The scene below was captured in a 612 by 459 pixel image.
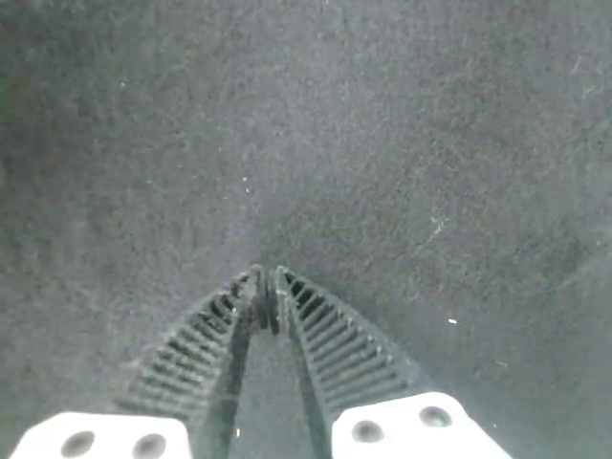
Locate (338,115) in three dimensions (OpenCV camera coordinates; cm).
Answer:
(1.1, -3.1, 12.5)

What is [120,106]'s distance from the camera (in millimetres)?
119

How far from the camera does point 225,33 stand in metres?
0.12

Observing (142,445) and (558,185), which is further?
(558,185)

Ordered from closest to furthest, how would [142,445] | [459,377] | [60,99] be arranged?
[142,445] → [60,99] → [459,377]

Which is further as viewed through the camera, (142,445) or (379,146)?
(379,146)

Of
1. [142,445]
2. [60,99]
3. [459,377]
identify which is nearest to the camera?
[142,445]

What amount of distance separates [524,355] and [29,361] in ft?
0.49

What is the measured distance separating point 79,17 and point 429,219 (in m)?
0.11

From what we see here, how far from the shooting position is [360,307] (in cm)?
13.2

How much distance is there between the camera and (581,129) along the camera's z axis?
0.436ft

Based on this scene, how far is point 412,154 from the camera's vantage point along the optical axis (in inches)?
5.06

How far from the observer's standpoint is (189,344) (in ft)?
0.31

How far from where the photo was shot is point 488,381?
0.457 ft

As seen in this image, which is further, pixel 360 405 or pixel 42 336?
pixel 42 336

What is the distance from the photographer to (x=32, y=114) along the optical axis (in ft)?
0.38

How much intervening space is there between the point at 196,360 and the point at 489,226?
3.73 inches

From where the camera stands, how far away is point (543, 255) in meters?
0.14

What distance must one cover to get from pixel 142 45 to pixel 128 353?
0.283ft

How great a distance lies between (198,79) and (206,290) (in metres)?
0.06

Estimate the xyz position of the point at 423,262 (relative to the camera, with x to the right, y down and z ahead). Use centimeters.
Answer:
(3.7, 1.2, 13.3)

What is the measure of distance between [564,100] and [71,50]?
0.14m

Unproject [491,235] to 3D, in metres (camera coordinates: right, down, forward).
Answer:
(0.059, 0.004, 0.134)
